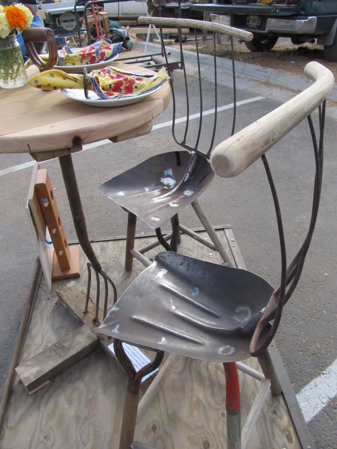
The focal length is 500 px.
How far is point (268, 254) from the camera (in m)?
2.171
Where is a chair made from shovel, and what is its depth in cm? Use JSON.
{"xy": [177, 164], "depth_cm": 177.9}
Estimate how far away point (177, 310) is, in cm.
125.1
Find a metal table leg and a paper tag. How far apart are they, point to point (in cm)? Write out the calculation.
Metal table leg: pixel (84, 233), depth ~ 170.1 cm
Paper tag: pixel (135, 358), depth ~ 163.3 cm
Difference in the image plane ~ 44.7 cm
Depth difference = 170.1 - 163.3 = 6.8 cm
Total distance = sqrt(difference in the image plane**2 + depth difference**2) = sqrt(44.7**2 + 6.8**2) = 45.2 cm
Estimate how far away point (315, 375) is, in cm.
166.8
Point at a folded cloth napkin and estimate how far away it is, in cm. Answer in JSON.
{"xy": [101, 81], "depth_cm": 143.0}
